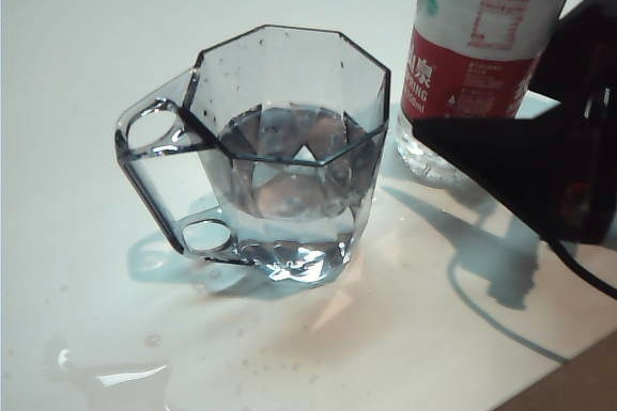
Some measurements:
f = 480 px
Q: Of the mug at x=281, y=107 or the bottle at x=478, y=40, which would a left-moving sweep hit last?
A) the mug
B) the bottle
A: A
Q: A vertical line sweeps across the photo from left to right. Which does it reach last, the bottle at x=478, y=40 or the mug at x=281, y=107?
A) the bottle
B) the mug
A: A
